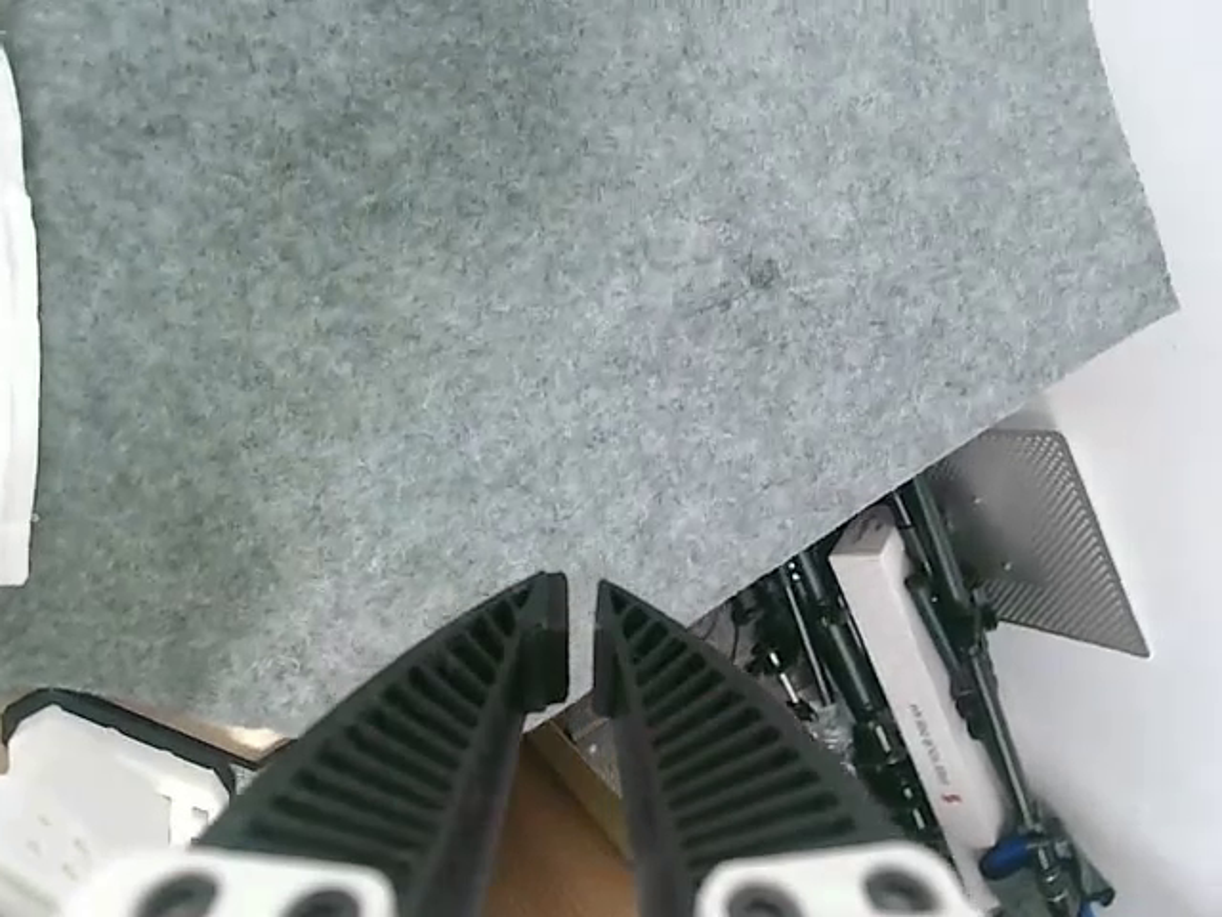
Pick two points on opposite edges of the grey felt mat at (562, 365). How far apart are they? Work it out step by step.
True size ≈ 39.2 cm
Edge pixels: (44, 365), (1075, 365)
Apparent size = 1075 - 44 = 1031 px
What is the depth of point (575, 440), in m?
0.295
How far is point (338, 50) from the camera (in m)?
0.254
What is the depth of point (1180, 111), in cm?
61.4
